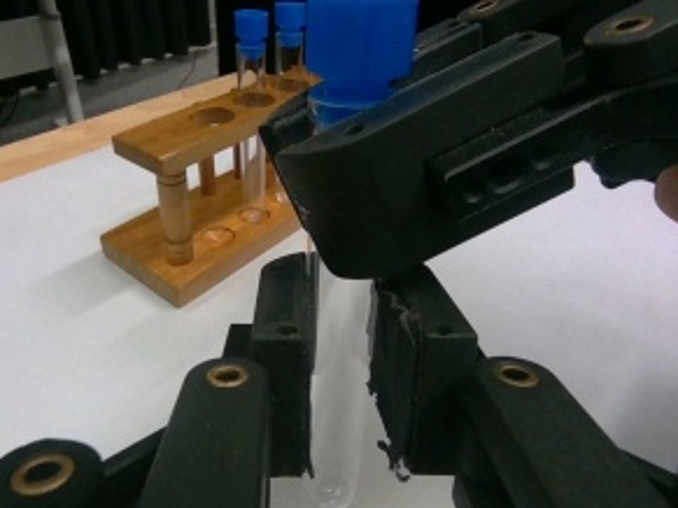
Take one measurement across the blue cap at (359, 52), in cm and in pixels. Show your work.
Physical size ≈ 1.3 cm
Edges: (308, 52), (411, 52)
Apparent size = 411 − 308 = 103 px
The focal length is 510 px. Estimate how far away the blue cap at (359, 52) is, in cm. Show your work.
Distance from the camera = focal length × physical size / apparent size = 510 × 1.3 / 103 = 6.4 cm
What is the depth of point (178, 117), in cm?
24.4
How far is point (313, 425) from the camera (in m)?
0.10
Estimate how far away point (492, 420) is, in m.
0.07
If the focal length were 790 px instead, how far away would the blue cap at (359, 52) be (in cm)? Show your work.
Distance from the camera = focal length × physical size / apparent size = 790 × 1.3 / 103 = 10.0 cm
